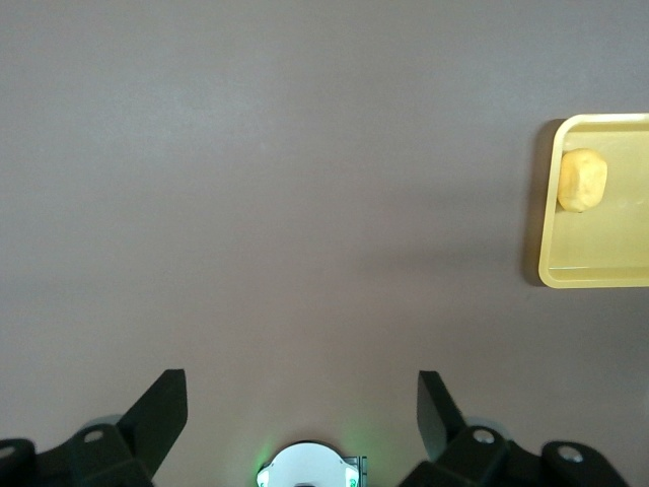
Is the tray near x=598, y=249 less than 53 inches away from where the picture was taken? Yep
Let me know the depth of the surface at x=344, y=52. 21.3 inches
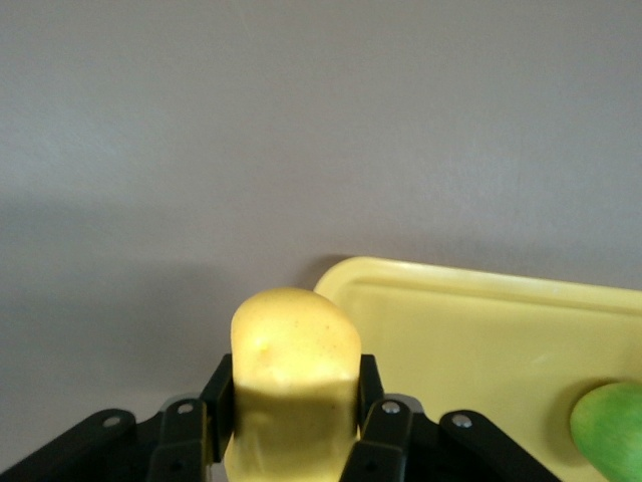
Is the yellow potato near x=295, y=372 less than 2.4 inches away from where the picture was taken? Nope
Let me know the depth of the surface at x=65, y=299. 10.2 inches
